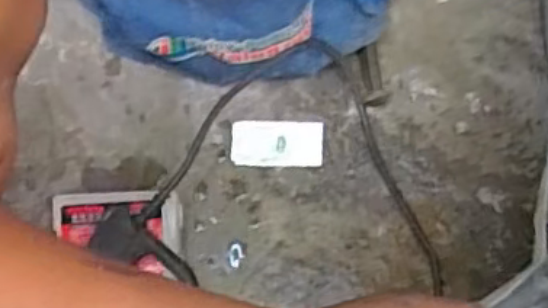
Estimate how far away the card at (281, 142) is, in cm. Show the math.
Endpoints: (229, 144), (323, 144)
True size ~ 8.4 cm
Size in the image = 323 - 229 = 94 px
Focal length ~ 820 px
Depth = focal length * true size / size in the image = 820 * 8.4 / 94 = 73.3 cm
